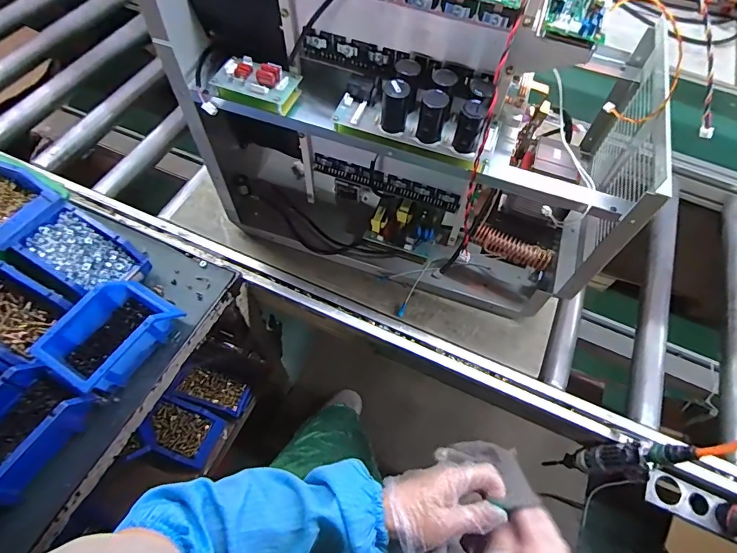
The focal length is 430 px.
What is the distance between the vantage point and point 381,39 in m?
0.518

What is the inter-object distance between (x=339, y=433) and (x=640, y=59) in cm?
74.3

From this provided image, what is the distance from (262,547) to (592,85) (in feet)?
2.450

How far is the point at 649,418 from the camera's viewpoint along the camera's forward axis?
2.116 ft

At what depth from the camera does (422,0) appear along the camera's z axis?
0.441 meters

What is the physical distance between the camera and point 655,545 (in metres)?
1.002

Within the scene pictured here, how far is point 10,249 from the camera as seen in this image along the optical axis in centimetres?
64.1

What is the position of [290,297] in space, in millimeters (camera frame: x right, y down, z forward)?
(-129, 35, 715)

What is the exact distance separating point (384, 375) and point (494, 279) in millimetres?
641

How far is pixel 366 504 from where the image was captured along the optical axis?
0.385 m

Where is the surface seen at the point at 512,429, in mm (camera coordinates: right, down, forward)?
(407, 432, 1185)

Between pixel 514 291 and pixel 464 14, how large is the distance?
424 millimetres

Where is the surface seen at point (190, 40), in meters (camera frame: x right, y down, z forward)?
(-0.215, -0.285, 0.526)

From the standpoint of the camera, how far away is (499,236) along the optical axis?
626 millimetres

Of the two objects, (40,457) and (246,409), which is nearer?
(40,457)

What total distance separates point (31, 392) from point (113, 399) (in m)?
0.094

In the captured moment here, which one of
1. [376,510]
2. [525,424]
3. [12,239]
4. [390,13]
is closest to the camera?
[376,510]

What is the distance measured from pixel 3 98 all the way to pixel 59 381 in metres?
0.849

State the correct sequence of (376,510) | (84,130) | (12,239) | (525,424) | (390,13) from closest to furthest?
(376,510) → (390,13) → (12,239) → (84,130) → (525,424)

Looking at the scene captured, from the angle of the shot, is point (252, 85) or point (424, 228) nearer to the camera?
point (252, 85)

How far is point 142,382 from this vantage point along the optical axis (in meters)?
0.619

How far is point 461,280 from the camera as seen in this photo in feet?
2.340

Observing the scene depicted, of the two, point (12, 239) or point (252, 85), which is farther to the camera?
point (12, 239)
